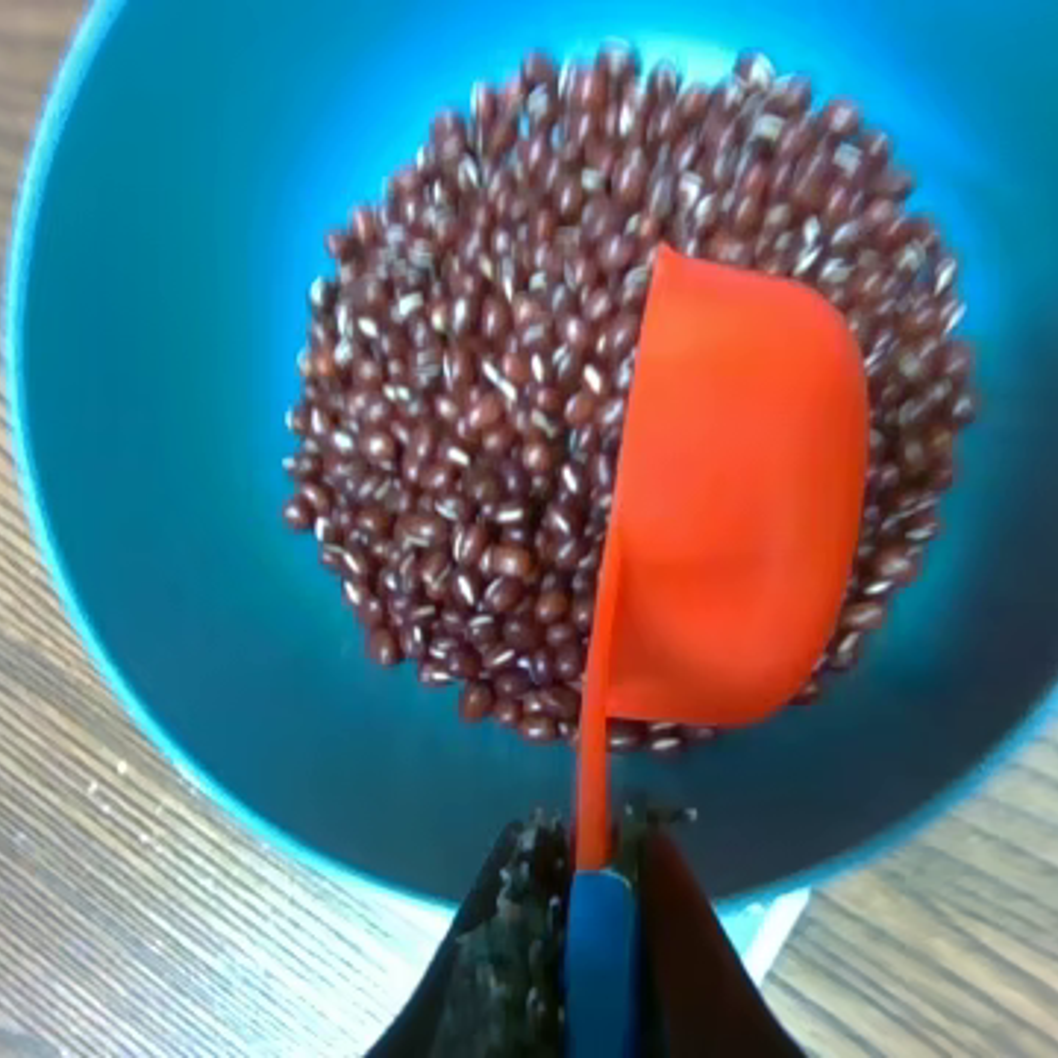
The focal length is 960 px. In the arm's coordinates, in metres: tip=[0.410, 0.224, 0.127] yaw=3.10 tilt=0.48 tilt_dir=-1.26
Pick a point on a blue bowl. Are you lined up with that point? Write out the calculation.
Blue bowl: at (242, 107)
Spot straight below the gripper: (687, 738)
Error right in the picture ≈ -0.077 m
Error up in the picture ≈ 0.109 m
Picture right, in the arm's axes = (cos(yaw), sin(yaw)) = (cos(3.10), sin(3.10)) = (-0.999, 0.042)
Picture up, in the arm's axes = (-sin(yaw), cos(yaw)) = (-0.042, -0.999)
Move = error right · picture right + error up · picture up = -0.077 · (-0.999, 0.042) + 0.109 · (-0.042, -0.999) = (0.072, -0.112) m
New position = tip + move = (0.410, 0.224) + (0.072, -0.112) = (0.482, 0.112) m
Distance to move = √(0.072² + (-0.112)²) = 0.133 m
Lined up (within 0.02 m)? 0.133 ≥ 0.02, so no
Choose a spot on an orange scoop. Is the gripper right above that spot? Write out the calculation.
Orange scoop: at (736, 504)
Spot straight below the gripper: (687, 738)
Error right in the picture ≈ 0.010 m
Error up in the picture ≈ 0.037 m
Picture right, in the arm's axes = (cos(yaw), sin(yaw)) = (cos(3.10), sin(3.10)) = (-0.999, 0.042)
Picture up, in the arm's axes = (-sin(yaw), cos(yaw)) = (-0.042, -0.999)
Move = error right · picture right + error up · picture up = 0.010 · (-0.999, 0.042) + 0.037 · (-0.042, -0.999) = (-0.012, -0.037) m
New position = tip + move = (0.410, 0.224) + (-0.012, -0.037) = (0.398, 0.187) m
Distance to move = √((-0.012)² + (-0.037)²) = 0.039 m
Lined up (within 0.02 m)? 0.039 ≥ 0.02, so no
